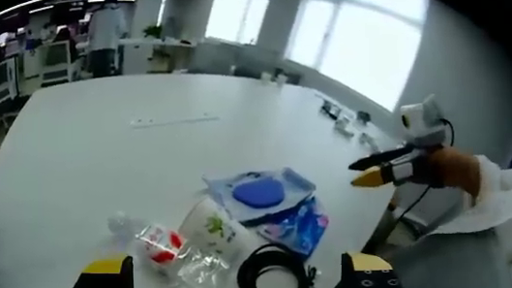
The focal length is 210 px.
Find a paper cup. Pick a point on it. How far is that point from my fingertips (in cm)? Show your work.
Where the fingertips would meet: pixel (226, 249), depth: about 12.4 cm
Paper cup: pixel (208, 227), depth: about 26.3 cm
Ahead = object depth - fingertip depth = 26.3 - 12.4 = 13.9 cm
Right of the fingertips: about -2.6 cm
Down from the fingertips: about 2.5 cm
Total distance = sqrt(ahead^2 + right^2 + down^2) = sqrt(13.9^2 + (-2.6)^2 + 2.5^2) = 14.4 cm
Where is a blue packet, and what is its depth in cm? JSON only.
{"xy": [301, 226], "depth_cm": 33.2}
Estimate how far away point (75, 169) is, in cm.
34.0
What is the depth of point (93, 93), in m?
0.655
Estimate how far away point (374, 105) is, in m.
1.836
